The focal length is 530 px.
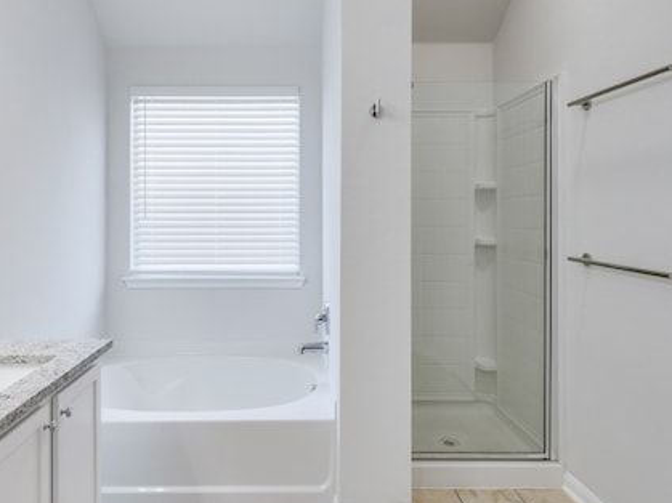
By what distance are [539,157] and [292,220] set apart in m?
1.43

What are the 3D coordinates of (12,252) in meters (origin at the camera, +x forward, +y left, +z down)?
(1.99, 1.30, 0.00)

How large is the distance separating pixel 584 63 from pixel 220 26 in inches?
77.0

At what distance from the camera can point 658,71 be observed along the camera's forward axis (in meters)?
1.87

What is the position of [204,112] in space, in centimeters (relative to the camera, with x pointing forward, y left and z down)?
(319, 83, -88)

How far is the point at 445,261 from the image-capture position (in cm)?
270

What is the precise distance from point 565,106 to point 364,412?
166 cm

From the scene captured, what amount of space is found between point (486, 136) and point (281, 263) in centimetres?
142

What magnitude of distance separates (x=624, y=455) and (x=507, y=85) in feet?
5.60

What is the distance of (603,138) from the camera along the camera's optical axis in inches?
90.1

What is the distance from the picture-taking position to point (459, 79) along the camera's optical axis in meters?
3.26

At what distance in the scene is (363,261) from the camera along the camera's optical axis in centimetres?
214

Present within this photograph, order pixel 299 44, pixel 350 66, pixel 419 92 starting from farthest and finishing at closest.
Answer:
pixel 299 44 → pixel 419 92 → pixel 350 66

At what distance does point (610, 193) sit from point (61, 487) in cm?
222

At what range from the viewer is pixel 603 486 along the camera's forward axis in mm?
2378

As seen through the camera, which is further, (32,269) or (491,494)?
(491,494)

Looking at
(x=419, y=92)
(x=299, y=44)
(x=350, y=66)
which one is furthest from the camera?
(x=299, y=44)

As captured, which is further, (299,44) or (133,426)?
(299,44)

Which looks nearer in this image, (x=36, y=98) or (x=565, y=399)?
(x=36, y=98)

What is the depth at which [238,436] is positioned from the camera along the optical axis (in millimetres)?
2267

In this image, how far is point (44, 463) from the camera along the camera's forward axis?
131 cm

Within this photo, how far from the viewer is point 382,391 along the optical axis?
7.14 feet

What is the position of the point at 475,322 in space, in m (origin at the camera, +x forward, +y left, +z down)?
(2.75, -0.68, 0.35)
